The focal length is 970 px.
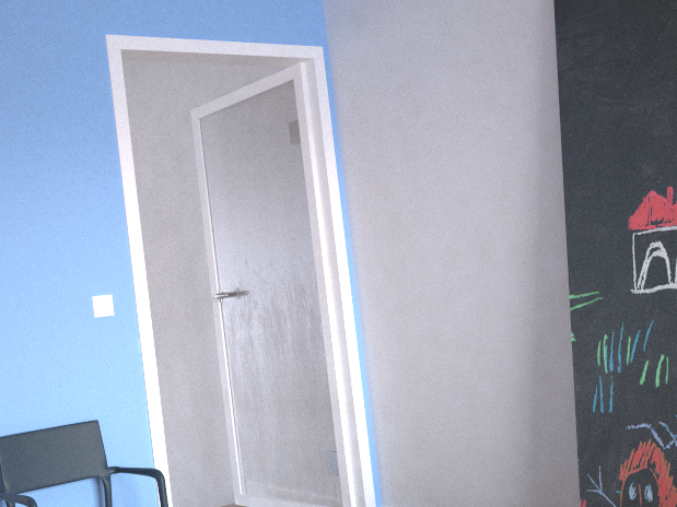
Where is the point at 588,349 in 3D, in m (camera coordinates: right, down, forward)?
(0.79, 0.30, 3.13)

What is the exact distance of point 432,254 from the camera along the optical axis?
12.8ft

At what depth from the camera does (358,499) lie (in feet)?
13.9

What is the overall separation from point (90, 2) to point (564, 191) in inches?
75.2

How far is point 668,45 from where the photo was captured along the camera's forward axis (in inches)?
116

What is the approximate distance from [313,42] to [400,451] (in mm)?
1828

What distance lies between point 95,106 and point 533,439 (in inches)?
80.6

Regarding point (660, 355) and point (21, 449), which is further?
point (21, 449)

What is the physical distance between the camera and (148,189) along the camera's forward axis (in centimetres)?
591

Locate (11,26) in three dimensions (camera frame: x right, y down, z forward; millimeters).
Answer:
(-1196, -831, 3498)

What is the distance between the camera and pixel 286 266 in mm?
4516

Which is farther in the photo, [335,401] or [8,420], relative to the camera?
[335,401]

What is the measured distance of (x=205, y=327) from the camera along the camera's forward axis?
17.9ft

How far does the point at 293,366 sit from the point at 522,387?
1.29m

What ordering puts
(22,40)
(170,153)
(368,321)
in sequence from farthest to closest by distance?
1. (170,153)
2. (368,321)
3. (22,40)

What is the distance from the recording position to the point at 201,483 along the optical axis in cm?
561

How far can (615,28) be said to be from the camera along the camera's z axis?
3093 millimetres

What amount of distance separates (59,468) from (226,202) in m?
1.87

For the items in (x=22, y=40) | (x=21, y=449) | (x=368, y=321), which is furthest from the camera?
(x=368, y=321)

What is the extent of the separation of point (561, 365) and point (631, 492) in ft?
1.85

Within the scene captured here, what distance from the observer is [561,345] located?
3.41 meters

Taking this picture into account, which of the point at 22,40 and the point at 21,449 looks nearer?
the point at 21,449

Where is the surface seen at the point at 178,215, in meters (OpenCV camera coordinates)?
(-0.93, -0.22, 5.61)
